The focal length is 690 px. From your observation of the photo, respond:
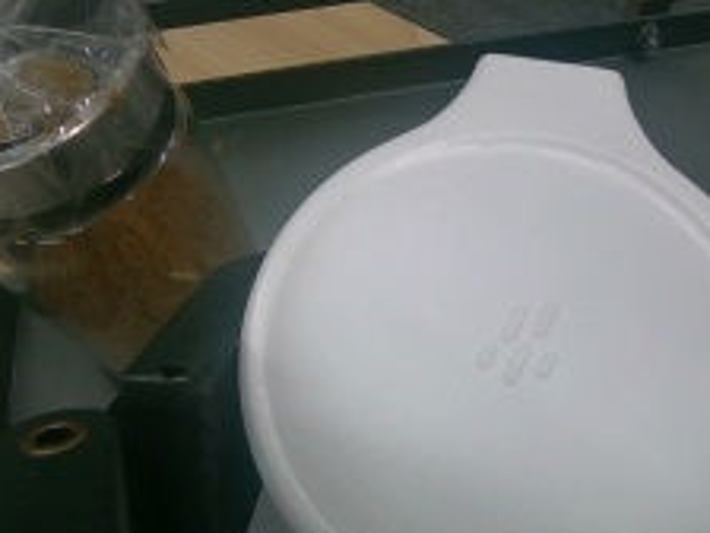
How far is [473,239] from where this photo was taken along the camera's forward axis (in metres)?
0.09

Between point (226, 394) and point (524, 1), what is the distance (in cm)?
144.8

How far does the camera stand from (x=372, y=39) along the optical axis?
0.45 m

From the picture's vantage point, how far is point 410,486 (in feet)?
0.24

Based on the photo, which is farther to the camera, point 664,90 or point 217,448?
point 664,90

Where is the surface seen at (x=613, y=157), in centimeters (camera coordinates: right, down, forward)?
(3.4, -1.5, 8.8)

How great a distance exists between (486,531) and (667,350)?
0.097 ft

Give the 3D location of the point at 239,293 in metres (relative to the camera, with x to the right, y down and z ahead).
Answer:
(-0.015, 0.003, 0.092)

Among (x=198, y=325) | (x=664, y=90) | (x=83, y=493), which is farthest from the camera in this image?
(x=664, y=90)

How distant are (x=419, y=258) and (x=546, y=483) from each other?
3.0 cm

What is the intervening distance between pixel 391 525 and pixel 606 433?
0.084 ft

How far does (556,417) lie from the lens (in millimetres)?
76

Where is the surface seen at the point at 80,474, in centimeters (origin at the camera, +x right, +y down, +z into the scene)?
(-2.5, 1.9, 6.7)

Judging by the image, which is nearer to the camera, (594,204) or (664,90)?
(594,204)

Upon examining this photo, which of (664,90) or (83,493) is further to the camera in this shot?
(664,90)

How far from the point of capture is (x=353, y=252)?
8.6cm

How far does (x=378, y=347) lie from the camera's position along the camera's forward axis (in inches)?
3.18

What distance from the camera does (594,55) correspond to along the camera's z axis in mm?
321

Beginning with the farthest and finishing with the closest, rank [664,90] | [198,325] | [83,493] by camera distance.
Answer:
[664,90] → [198,325] → [83,493]

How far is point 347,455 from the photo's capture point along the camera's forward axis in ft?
0.25

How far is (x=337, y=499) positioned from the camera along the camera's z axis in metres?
0.07

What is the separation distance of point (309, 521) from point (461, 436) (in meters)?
0.02
